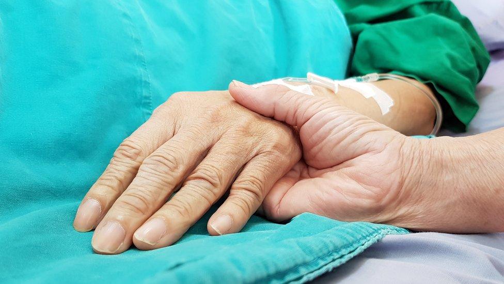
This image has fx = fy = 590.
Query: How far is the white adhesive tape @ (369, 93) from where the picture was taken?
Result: 41.7 centimetres.
